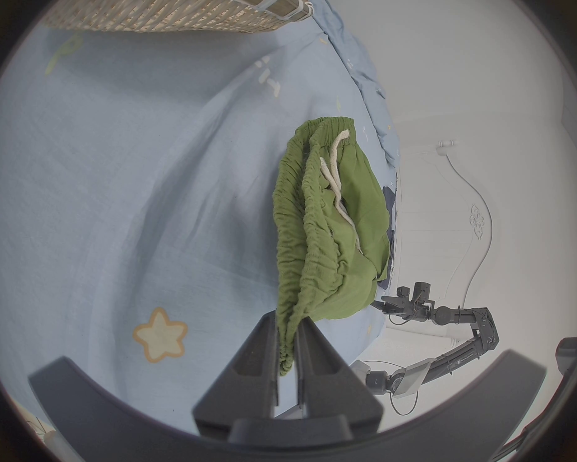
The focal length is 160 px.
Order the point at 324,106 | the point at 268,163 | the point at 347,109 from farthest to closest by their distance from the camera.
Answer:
1. the point at 347,109
2. the point at 324,106
3. the point at 268,163

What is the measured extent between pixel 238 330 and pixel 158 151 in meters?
0.14

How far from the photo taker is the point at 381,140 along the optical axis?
2.163 feet

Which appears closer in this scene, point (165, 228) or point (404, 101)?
point (165, 228)

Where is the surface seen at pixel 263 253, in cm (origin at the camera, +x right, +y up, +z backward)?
(-2.1, -1.9, -13.9)

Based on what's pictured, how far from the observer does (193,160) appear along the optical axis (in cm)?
9.0

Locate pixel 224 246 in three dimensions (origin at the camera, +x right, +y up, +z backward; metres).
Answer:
(-0.046, -0.011, -0.111)

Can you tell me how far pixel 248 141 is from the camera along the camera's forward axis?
123 mm

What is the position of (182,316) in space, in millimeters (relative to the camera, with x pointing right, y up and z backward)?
(-69, -56, -85)

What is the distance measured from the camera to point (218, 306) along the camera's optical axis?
105 mm

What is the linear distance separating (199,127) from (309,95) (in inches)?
7.64

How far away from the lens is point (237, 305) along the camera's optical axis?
0.12m

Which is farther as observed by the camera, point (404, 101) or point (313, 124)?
point (404, 101)

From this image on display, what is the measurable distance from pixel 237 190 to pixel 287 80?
6.61 inches

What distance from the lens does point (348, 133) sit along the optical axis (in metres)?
0.14

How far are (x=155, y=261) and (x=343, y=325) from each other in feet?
1.09

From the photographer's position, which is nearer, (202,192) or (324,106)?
(202,192)

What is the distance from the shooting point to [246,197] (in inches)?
4.91

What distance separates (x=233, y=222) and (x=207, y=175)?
3.8 centimetres

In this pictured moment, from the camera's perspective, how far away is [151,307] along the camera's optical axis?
0.07m

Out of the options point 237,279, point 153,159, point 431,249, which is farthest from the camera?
point 431,249

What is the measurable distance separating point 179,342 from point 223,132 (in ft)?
0.50

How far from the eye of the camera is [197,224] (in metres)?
0.10
